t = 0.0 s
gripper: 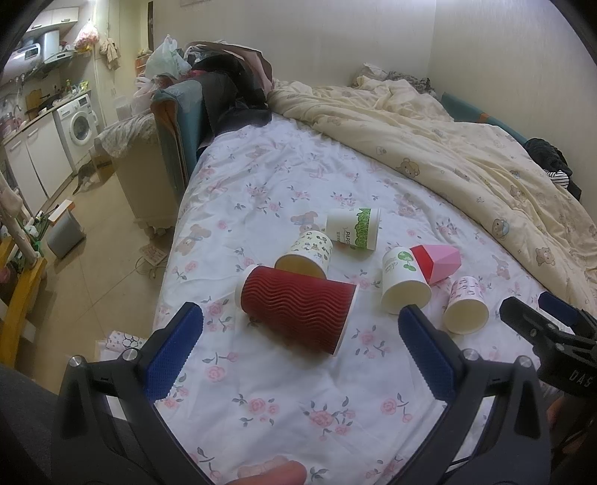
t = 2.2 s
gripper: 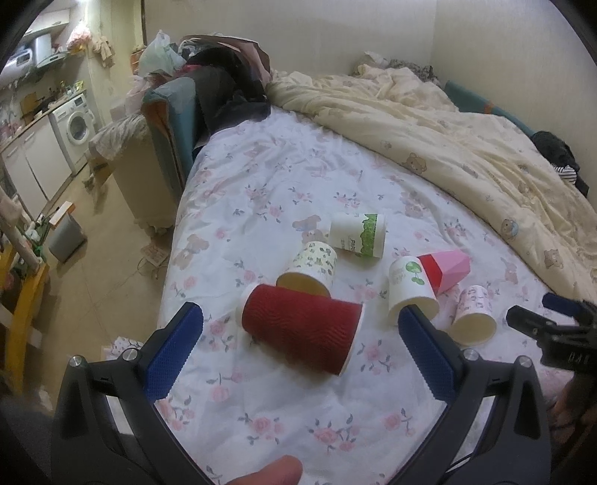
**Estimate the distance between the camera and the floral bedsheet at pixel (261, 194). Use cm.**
43.7 centimetres

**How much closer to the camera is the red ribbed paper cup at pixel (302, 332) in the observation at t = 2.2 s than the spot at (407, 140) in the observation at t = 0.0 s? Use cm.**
35.8 centimetres

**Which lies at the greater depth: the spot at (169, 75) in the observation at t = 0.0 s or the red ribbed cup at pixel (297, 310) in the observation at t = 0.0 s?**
The spot at (169, 75) in the observation at t = 0.0 s

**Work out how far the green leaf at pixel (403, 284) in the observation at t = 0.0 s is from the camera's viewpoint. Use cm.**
26.3 centimetres

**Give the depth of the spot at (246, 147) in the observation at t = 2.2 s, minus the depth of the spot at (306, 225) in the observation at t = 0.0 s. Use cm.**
13.6 centimetres

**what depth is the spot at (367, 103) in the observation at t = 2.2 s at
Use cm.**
68.6 centimetres

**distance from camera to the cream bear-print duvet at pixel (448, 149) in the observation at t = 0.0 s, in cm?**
58.9 centimetres

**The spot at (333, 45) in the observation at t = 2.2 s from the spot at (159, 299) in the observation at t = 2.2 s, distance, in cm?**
174.8 centimetres

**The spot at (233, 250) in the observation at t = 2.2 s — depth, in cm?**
33.7 centimetres

